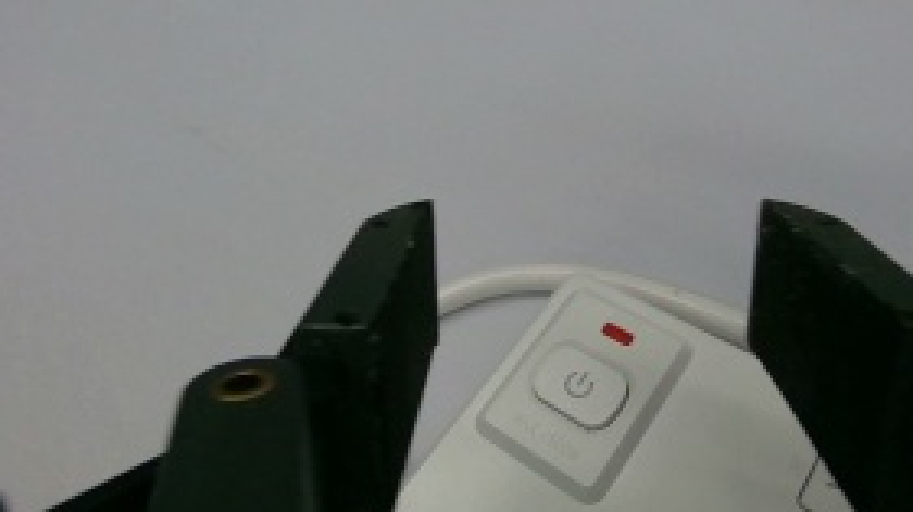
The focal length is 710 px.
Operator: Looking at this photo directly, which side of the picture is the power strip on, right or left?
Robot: Right
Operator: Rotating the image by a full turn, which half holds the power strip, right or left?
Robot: Right
